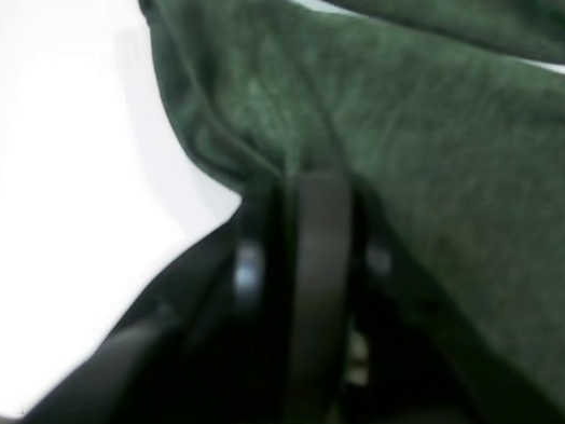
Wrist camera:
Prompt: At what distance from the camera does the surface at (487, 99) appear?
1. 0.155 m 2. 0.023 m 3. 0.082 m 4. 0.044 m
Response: 1

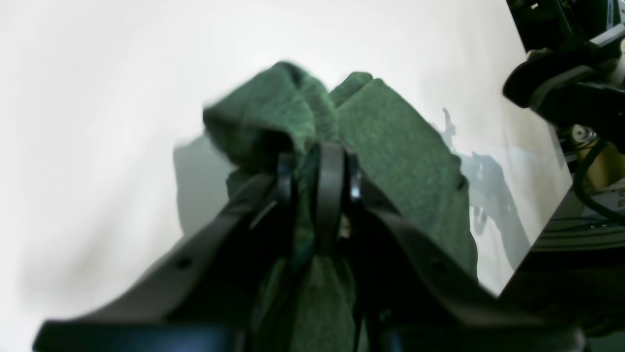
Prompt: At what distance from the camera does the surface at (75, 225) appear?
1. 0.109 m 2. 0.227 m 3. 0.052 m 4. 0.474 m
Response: 1

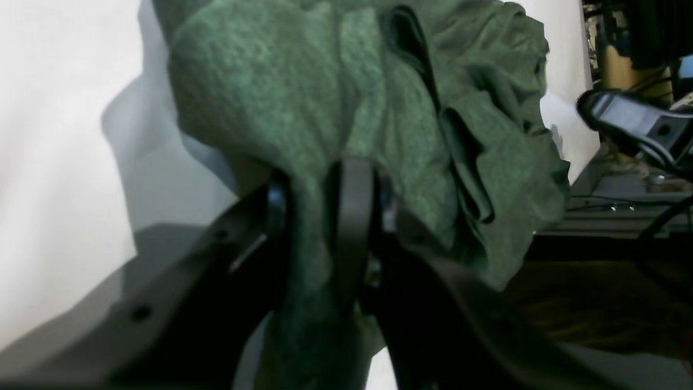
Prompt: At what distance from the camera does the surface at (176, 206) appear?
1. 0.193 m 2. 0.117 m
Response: 2

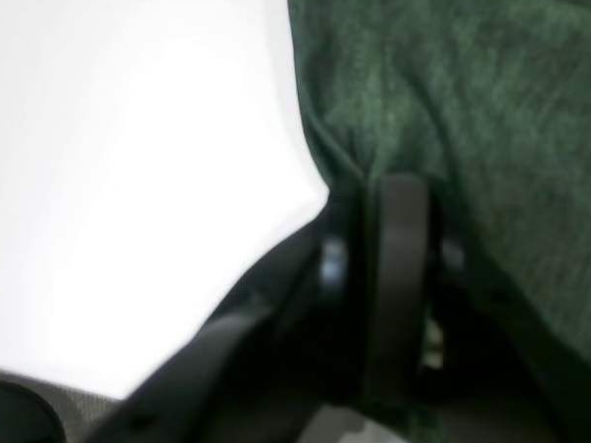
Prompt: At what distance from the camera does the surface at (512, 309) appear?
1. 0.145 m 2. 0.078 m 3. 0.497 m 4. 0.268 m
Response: 2

